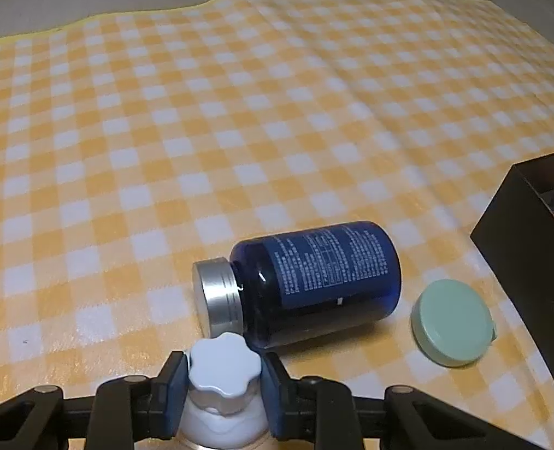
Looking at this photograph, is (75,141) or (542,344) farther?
(75,141)

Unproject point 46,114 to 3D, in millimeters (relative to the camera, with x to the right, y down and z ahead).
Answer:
(-183, -95, 286)

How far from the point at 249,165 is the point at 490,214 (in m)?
0.163

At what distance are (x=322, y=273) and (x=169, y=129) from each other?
7.13 inches

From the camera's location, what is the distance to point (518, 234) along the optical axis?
21.5 cm

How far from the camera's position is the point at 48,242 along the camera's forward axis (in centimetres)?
21.0

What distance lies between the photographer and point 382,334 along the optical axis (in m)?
0.209

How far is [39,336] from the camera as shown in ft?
0.569

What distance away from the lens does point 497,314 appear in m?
0.223

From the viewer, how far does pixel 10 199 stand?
22.6cm

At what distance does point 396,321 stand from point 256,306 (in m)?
0.093

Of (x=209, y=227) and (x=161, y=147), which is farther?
(x=161, y=147)

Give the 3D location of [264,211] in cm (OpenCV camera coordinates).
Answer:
(-0.8, -0.8, 25.2)

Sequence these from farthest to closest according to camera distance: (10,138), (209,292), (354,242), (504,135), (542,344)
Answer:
(504,135)
(10,138)
(542,344)
(354,242)
(209,292)

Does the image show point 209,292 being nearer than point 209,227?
Yes

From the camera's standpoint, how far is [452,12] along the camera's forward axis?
0.499 m

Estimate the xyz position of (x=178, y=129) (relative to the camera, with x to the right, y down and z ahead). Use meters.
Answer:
(-0.072, -0.072, 0.292)

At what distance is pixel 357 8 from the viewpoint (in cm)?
47.0

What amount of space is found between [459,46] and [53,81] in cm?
45.6

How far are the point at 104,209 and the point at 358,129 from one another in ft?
0.655

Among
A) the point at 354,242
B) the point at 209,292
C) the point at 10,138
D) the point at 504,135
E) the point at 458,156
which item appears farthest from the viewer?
the point at 504,135

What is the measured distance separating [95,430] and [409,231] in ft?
0.747

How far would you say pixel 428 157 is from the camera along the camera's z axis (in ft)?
1.004
